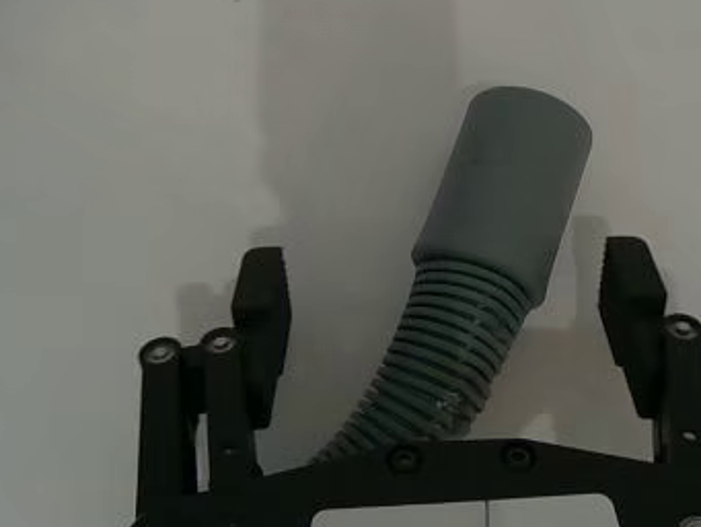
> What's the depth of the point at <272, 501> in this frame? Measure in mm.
Depth: 118 millimetres.
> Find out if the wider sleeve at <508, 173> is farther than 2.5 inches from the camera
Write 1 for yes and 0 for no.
1
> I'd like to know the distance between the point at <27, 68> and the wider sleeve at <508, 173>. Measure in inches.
They're about 5.0 inches apart.
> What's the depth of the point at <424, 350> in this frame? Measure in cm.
15.6 centimetres from the camera.
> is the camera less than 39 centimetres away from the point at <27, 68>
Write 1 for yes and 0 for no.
1
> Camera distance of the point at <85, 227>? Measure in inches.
Maybe 7.6 inches.
